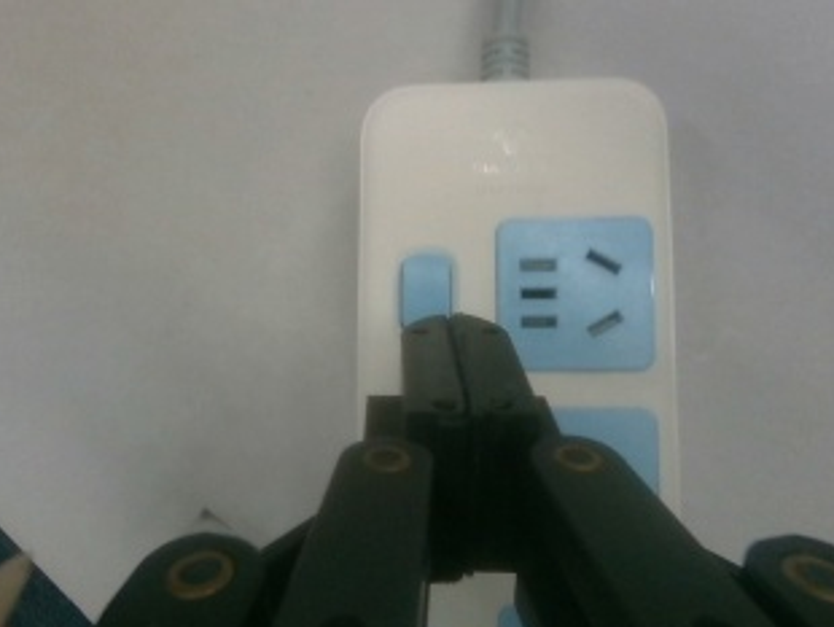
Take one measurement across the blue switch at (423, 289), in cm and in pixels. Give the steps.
True size ≈ 1.1 cm
Edge pixels: (402, 289), (450, 289)
Size in pixels = 450 − 402 = 48 px
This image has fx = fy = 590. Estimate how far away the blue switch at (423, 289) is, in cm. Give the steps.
Distance from the camera = focal length × true size ÷ size in pixels = 590 × 1.1 ÷ 48 = 13.5 cm
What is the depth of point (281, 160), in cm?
17.0
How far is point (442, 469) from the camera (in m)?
0.08
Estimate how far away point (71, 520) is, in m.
0.17
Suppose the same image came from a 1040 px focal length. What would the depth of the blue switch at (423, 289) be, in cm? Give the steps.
Distance from the camera = focal length × true size ÷ size in pixels = 1040 × 1.1 ÷ 48 = 23.8 cm
